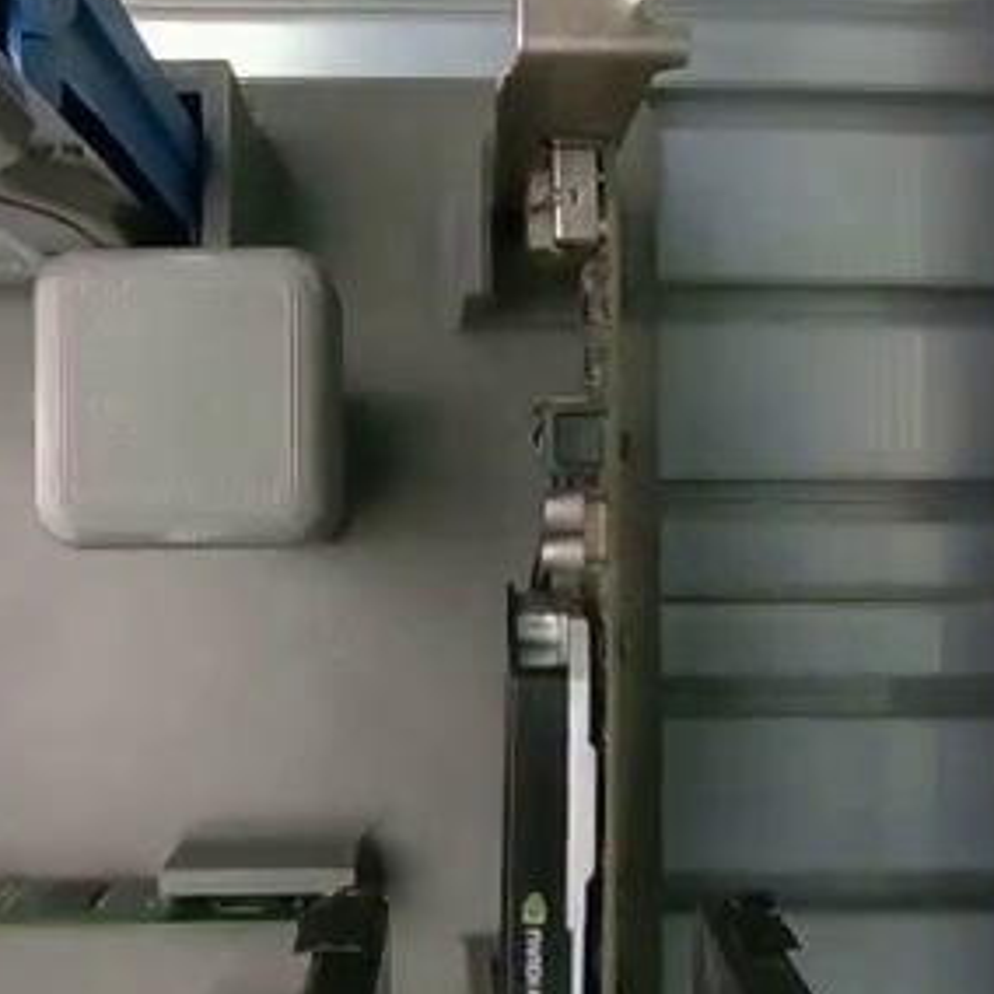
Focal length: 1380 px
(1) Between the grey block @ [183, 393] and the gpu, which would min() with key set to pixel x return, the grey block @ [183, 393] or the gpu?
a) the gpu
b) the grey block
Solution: b)
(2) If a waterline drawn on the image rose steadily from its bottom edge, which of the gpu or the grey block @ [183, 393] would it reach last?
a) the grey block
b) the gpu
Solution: a)
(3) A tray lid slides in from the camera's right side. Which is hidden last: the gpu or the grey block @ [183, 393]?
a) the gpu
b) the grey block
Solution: b)
